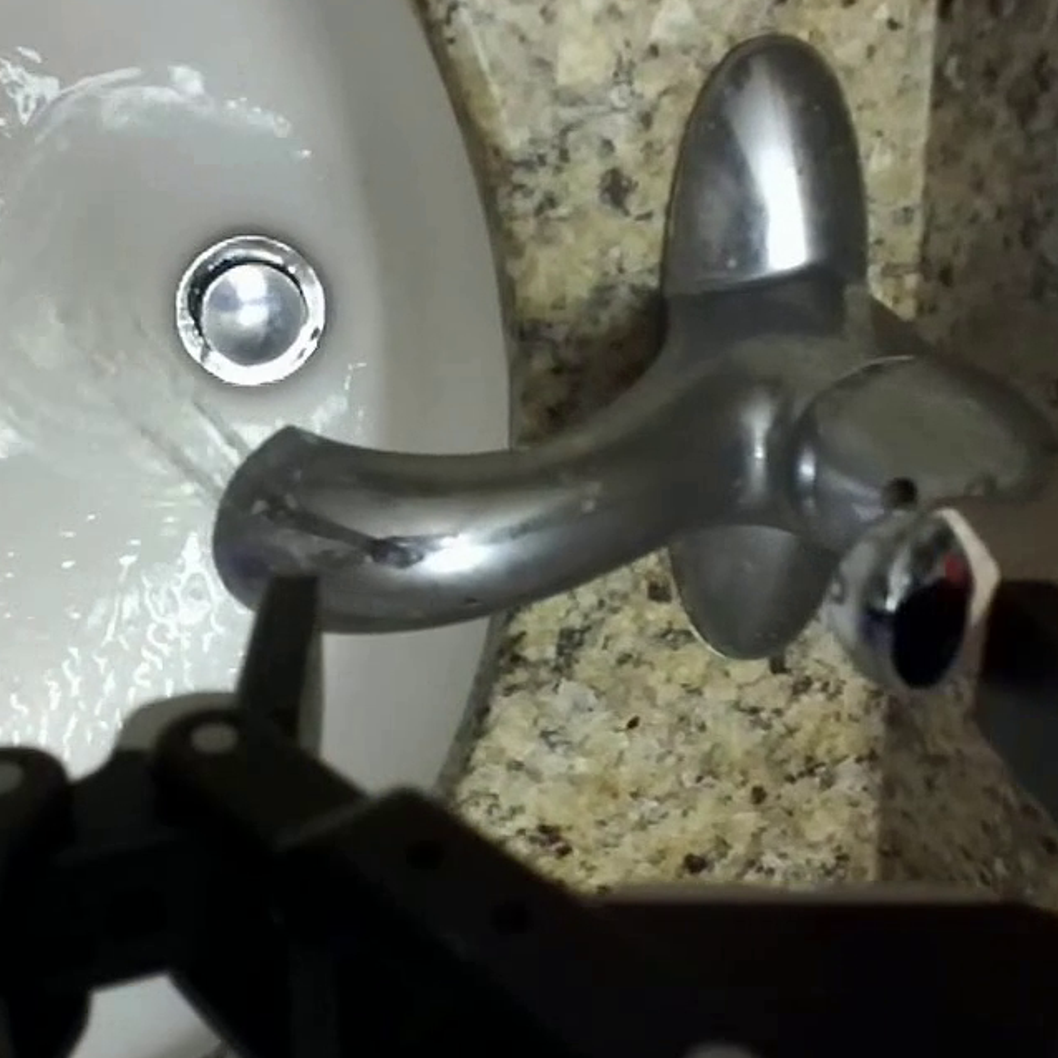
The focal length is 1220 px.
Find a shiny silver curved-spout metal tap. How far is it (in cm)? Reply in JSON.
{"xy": [798, 450], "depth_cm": 24.7}
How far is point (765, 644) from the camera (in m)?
0.34
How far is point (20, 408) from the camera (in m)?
0.41
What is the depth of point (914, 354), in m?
0.25
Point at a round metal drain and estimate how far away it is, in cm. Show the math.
Location: (252, 309)
Endpoints: (176, 310), (325, 310)
Apparent size = 325 − 176 = 149 px
Physical size ≈ 5.2 cm
Distance = focal length × physical size ÷ apparent size = 1220 × 5.2 ÷ 149 = 42.6 cm
